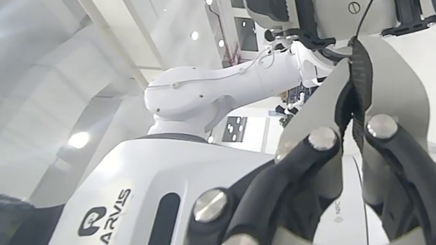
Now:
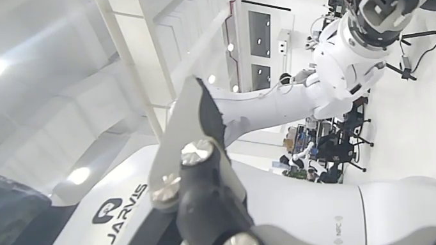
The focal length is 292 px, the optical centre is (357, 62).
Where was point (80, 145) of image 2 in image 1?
[72, 112]
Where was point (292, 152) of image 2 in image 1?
[287, 102]
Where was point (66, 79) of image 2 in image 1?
[39, 48]
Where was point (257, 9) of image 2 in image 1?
out of view
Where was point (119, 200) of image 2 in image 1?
[103, 209]
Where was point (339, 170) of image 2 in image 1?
hidden
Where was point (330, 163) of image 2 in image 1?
hidden
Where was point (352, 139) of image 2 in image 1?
hidden
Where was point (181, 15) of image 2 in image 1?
out of view
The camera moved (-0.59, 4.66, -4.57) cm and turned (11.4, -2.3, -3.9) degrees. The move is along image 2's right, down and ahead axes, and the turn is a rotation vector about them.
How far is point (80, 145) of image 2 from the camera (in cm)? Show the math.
Same point in image 1: (72, 112)
Lens distortion: too large to triangulate
Depth: about 385.0 cm
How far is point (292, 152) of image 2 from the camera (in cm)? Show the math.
Same point in image 1: (287, 102)
Lens distortion: small
Without the rotation = (287, 102) rotated by (-11.4, 2.3, 3.9) degrees = (292, 158)
Disparity in y = 158 - 152 = 6 px, too small to triangulate
Depth: about 437.2 cm
